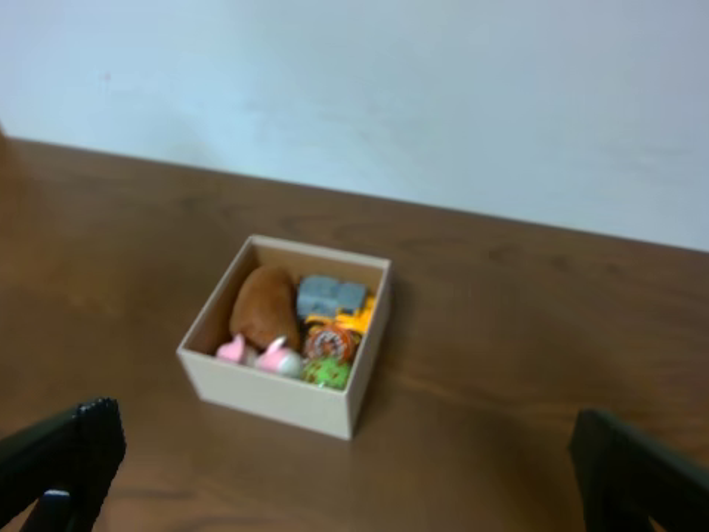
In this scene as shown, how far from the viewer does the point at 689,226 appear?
2.293 ft

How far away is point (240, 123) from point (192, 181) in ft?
0.507

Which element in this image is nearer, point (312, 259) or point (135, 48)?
point (312, 259)

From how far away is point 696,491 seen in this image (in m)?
0.066

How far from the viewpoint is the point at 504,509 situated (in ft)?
1.562

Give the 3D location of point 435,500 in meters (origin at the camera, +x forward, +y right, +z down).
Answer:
(0.483, 0.081, 0.235)

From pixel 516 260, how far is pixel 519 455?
0.976 ft

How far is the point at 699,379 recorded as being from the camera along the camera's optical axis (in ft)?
1.874

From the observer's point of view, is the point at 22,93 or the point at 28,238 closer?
the point at 28,238

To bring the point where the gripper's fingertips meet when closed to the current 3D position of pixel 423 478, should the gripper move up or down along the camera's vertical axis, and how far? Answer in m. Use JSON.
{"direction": "down", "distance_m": 0.185}

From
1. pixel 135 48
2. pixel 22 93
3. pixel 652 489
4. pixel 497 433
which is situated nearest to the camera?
pixel 652 489

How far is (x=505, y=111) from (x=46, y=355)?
2.276 ft

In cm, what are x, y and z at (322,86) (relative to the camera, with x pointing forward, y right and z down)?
(70.9, -4.8, -26.7)

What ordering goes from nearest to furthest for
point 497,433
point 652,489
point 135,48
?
point 652,489
point 497,433
point 135,48

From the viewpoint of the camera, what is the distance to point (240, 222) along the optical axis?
79.2cm

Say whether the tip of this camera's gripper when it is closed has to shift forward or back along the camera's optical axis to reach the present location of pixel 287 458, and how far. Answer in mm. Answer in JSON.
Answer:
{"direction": "forward", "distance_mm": 421}

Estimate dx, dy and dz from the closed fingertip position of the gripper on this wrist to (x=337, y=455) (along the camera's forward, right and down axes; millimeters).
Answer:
(421, -16, 170)

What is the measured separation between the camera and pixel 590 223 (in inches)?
29.29

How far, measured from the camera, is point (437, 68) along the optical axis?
640mm

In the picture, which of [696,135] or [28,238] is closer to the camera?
[696,135]

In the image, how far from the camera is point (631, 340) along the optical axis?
610 mm

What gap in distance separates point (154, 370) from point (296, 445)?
0.211 m

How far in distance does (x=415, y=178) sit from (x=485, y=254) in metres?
0.166

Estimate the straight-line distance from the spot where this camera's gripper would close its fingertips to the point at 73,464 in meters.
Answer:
0.048

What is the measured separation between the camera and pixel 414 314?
64.9 cm

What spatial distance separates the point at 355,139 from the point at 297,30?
7.07 inches

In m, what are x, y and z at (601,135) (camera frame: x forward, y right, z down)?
(0.641, 0.328, -0.174)
